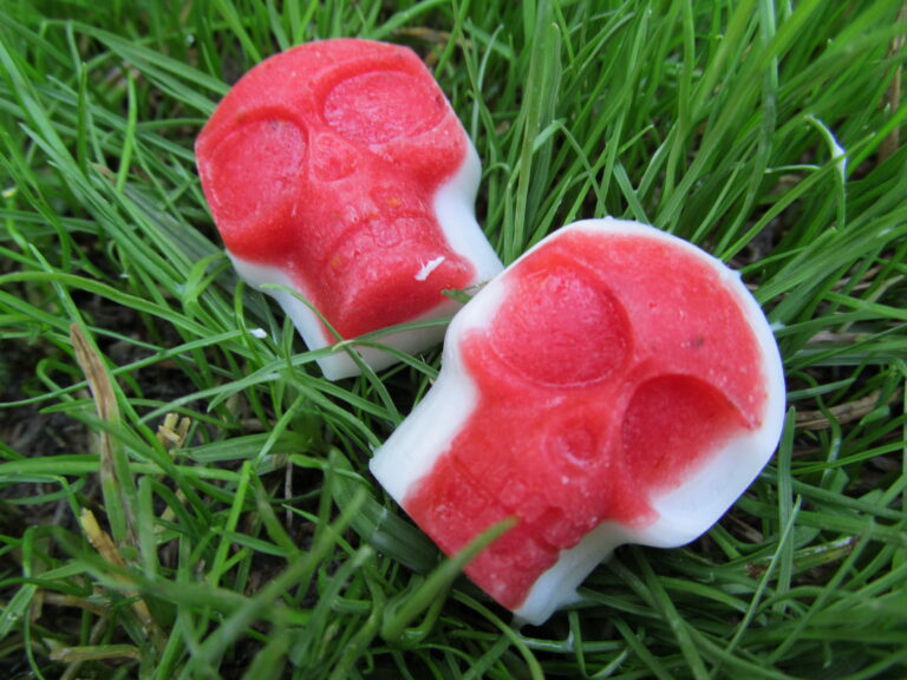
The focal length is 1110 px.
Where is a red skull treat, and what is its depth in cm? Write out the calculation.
Position in the image: (588, 410)
Endpoints: (432, 537), (741, 282)
Apparent size = sqrt((741 - 432)^2 + (537 - 282)^2) = 401 px
Physical size ≈ 3.3 cm
Distance = focal length * physical size / apparent size = 1110 * 3.3 / 401 = 9.1 cm
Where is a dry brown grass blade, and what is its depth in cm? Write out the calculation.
Position in the image: (105, 439)
Endpoints: (77, 326), (129, 543)
Apparent size = sqrt((129 - 77)^2 + (543 - 326)^2) = 223 px
Physical size ≈ 1.9 cm
Distance = focal length * physical size / apparent size = 1110 * 1.9 / 223 = 9.5 cm
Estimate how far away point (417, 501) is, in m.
0.093
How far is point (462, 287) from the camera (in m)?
0.101
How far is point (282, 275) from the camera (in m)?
0.106
